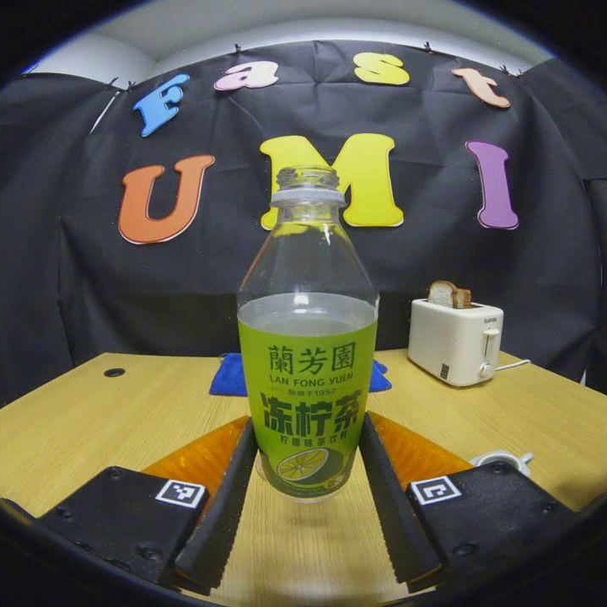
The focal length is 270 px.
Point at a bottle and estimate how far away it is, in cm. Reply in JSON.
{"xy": [308, 371], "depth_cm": 9.2}
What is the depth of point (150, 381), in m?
0.450
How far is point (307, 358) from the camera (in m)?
0.091
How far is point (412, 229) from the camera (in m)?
0.576
